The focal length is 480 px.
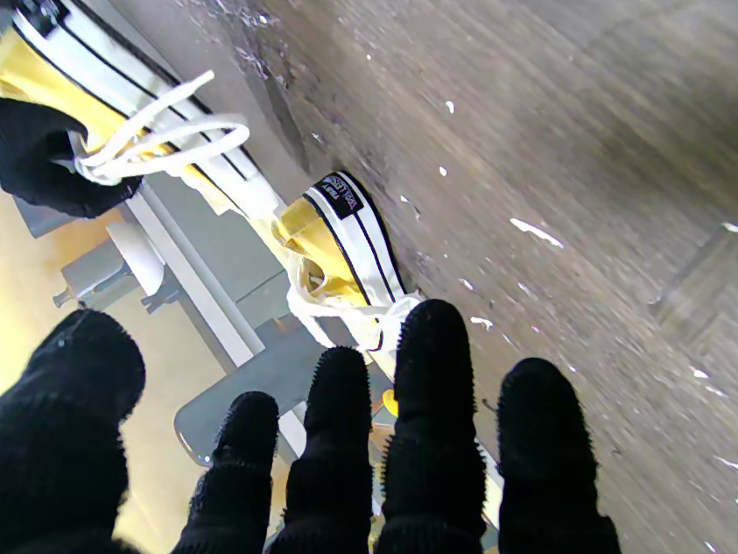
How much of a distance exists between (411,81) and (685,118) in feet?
0.37

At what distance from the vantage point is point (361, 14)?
0.21 meters

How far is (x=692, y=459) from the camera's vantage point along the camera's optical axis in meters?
0.20

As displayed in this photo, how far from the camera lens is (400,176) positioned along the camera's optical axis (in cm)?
27.5

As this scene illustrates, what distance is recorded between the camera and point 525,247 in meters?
0.21

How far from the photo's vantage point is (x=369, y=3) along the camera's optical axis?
0.644ft

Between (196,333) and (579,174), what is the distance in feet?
1.79

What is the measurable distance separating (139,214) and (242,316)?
23.7 cm

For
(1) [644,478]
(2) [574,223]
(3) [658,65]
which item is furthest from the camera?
(1) [644,478]

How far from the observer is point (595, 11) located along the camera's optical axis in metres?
0.12

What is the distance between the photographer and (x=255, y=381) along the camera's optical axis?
580mm

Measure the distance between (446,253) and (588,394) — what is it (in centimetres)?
10.4

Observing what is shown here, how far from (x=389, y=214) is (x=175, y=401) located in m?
0.40

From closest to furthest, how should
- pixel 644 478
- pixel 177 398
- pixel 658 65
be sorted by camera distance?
pixel 658 65, pixel 644 478, pixel 177 398

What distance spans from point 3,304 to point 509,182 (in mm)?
728

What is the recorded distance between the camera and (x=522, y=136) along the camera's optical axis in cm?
16.8

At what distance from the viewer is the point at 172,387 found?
1.893 feet

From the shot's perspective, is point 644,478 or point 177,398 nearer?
point 644,478

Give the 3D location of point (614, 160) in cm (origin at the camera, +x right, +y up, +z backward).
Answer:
(6.7, 3.2, -14.2)

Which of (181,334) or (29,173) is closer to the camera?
(29,173)

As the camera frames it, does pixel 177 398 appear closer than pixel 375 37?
No

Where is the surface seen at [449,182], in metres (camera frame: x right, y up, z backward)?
(0.037, 0.043, -0.231)

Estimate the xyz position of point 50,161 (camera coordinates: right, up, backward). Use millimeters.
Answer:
(-197, 72, -281)
